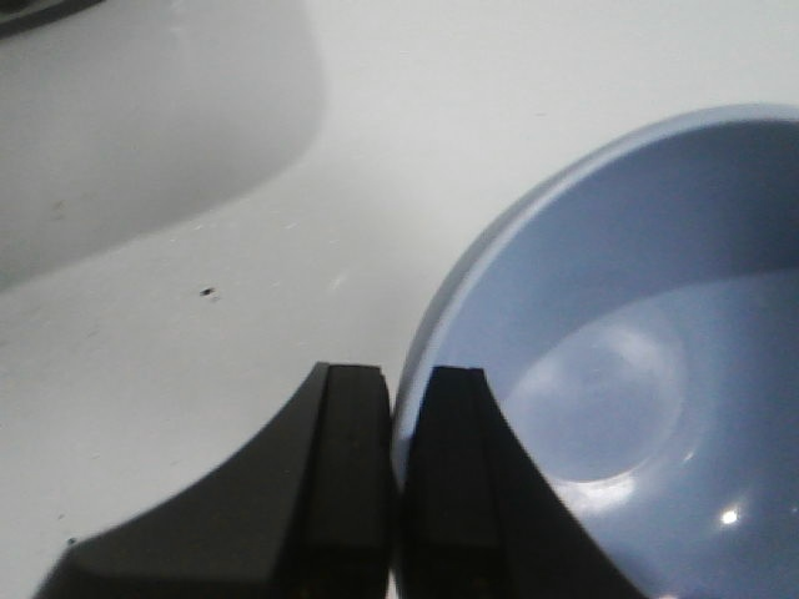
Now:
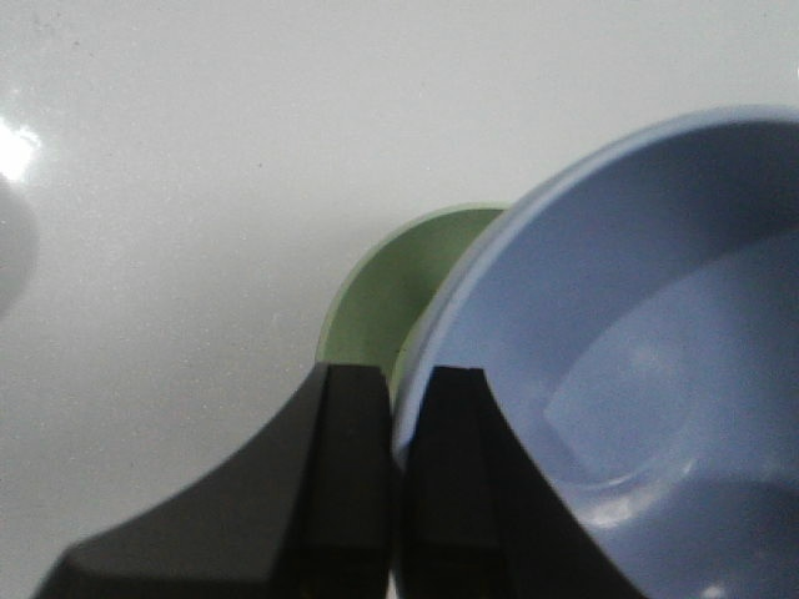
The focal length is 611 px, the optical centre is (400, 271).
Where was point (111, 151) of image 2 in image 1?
[406, 61]
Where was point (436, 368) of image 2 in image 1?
on the gripper
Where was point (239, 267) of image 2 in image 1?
[486, 202]
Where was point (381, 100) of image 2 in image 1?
[649, 91]
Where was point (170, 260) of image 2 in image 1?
[430, 176]
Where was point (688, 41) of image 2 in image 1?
out of view
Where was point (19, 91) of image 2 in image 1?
out of view
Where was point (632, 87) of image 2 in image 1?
out of view
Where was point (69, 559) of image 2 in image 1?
on the gripper
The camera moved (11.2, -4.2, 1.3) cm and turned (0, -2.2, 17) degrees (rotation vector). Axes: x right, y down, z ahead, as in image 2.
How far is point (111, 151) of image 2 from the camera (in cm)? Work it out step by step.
Same point in image 1: (406, 61)
Lens distortion: small
With the camera's turn undone = (406, 61) rotated by (0, 2.2, -17) degrees = (367, 65)
Parallax in x = 367 − 111 = 256 px
Pixels from centre = 367 − 400 = -33 px
Depth = (focal length × move right − pixels from centre × move ahead) / parallax = (611 × 11.2 − (-33) × 1.3) / 256 = (6843.2 − (-42.9)) / 256 = 6886.1 / 256 = 26.9 cm
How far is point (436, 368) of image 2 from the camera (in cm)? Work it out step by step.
Same point in image 1: it moves with the camera, so can't triangulate
Depth ≈ 11.4 cm
